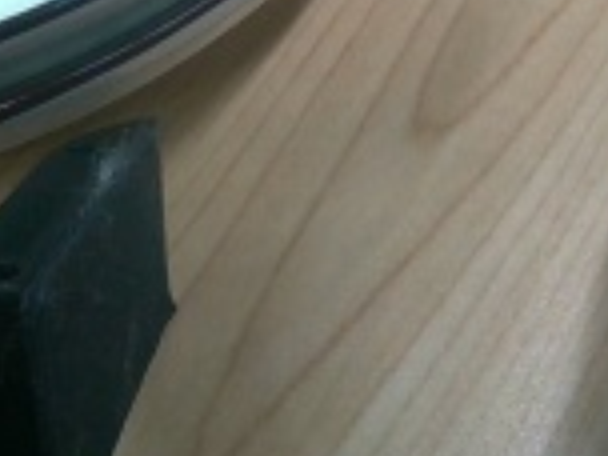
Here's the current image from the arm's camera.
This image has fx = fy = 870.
How far apart, point to point, are the point at (x=518, y=438) and the point at (x=414, y=70) (mm)? Just the number.
50

Depth estimate for the point at (x=206, y=334), please. In mm, please. Just the number.
104

Find the real distance, not the image one, between the point at (x=486, y=62) and the point at (x=182, y=302). In mm, please. Just the number.
52

